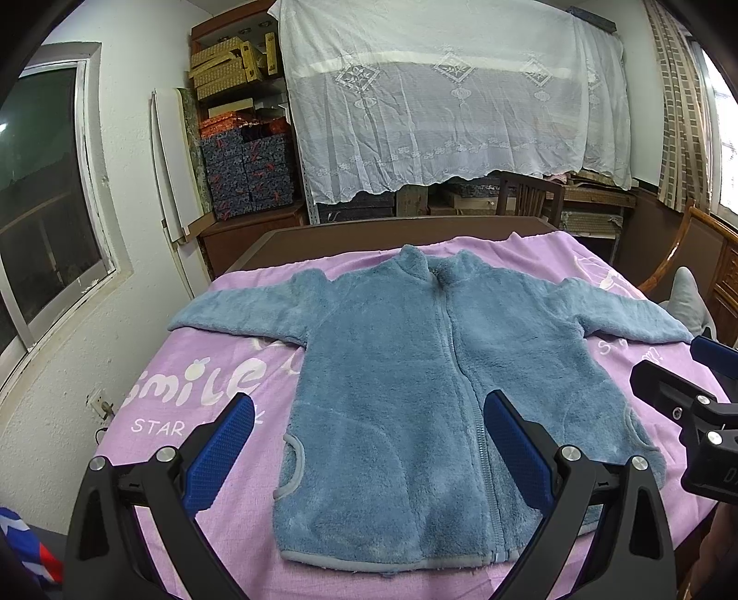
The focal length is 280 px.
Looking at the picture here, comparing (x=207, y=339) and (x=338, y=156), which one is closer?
(x=207, y=339)

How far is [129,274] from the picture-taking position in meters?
0.89

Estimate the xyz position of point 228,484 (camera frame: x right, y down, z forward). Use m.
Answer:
(-0.124, 0.149, 0.193)

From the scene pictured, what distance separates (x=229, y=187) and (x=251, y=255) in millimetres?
1006

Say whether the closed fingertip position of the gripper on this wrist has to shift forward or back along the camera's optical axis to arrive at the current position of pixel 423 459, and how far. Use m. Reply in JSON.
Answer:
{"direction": "forward", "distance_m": 0.070}

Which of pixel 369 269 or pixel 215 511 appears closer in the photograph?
pixel 215 511

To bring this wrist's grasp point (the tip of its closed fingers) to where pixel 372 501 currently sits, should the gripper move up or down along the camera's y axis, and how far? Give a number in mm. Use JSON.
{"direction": "down", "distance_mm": 100}

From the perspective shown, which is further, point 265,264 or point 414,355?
point 265,264

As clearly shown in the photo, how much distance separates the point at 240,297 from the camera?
45.2cm

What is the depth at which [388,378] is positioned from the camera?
11.00 inches

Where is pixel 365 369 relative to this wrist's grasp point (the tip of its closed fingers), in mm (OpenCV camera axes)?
(-4, 24, 160)

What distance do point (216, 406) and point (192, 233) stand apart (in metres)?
1.34

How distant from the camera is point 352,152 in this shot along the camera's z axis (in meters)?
1.11

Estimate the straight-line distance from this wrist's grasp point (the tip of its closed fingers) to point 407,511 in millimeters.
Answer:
113

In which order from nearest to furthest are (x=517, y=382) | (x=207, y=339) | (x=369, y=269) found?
1. (x=517, y=382)
2. (x=207, y=339)
3. (x=369, y=269)

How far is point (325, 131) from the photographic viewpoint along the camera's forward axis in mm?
1047

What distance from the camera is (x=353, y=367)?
0.966 ft

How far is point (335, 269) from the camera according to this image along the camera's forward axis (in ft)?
1.66

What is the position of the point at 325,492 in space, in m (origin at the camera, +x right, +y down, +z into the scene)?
(-0.033, 0.132, 0.177)

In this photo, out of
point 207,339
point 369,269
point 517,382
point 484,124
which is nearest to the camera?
point 517,382

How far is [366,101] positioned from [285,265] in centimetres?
91.4

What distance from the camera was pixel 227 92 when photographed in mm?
1047

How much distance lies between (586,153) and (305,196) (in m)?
1.56

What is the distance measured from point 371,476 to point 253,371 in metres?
0.20

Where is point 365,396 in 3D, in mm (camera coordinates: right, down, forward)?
(-5, 78, 262)

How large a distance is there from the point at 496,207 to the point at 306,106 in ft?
3.40

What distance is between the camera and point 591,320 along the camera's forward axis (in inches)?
11.63
